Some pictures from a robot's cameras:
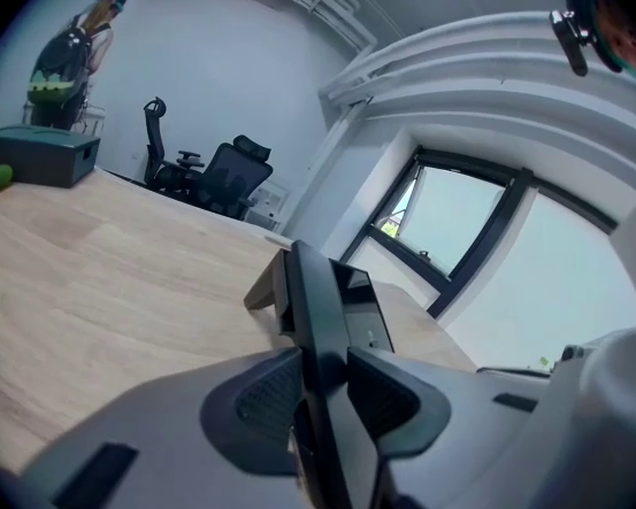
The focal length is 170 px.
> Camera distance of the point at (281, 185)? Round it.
The point at (281, 185) sits about 2.0 m away.
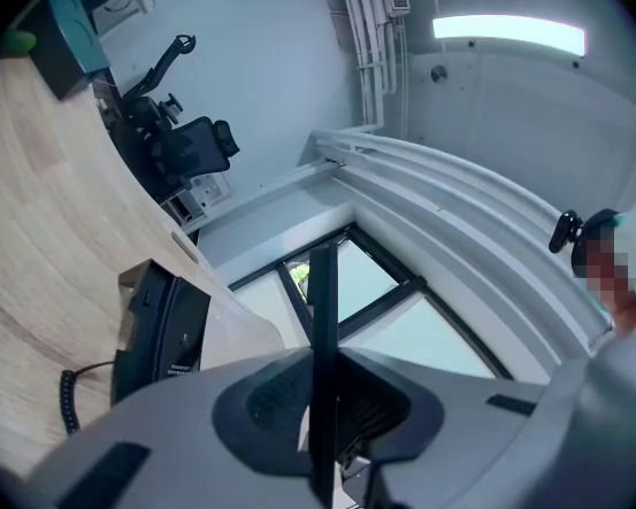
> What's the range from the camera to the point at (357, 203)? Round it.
1.5 m, roughly.
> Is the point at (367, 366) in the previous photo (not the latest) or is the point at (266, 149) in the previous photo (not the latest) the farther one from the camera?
It's the point at (266, 149) in the previous photo (not the latest).
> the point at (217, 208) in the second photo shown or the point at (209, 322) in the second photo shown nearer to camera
It's the point at (209, 322) in the second photo shown.
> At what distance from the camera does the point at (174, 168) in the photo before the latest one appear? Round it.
Estimated at 0.9 m.
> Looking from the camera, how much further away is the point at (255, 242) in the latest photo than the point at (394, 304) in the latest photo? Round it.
Around 0.4 m deeper.
